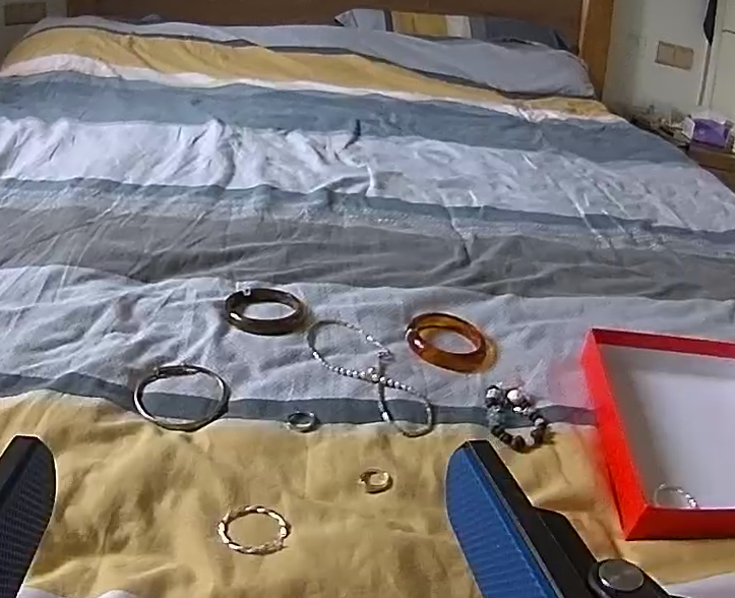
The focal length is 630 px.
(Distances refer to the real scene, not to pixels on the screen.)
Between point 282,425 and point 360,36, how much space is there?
4.787ft

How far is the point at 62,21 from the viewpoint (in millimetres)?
1507

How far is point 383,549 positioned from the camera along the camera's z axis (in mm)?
341

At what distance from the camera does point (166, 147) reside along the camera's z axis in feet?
3.156

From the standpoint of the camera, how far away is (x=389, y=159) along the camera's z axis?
1.029m

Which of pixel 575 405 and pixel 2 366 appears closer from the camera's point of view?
pixel 2 366

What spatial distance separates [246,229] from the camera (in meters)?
0.719

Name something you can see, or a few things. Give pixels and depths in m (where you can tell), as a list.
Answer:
- bed [339, 218]: 0.781 m
- gold ring [254, 528]

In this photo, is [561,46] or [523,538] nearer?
[523,538]

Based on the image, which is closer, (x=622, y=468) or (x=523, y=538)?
(x=523, y=538)

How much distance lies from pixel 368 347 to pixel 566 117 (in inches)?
46.46

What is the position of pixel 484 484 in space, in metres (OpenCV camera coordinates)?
(0.022, 0.034, 0.110)

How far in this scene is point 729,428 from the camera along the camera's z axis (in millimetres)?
493

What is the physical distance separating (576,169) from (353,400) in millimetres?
816

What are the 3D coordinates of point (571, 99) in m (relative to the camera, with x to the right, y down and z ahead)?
(0.603, -0.557, 1.671)

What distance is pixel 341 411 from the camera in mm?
464

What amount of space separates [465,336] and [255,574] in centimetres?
32.6

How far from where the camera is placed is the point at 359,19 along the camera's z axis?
180.6 centimetres
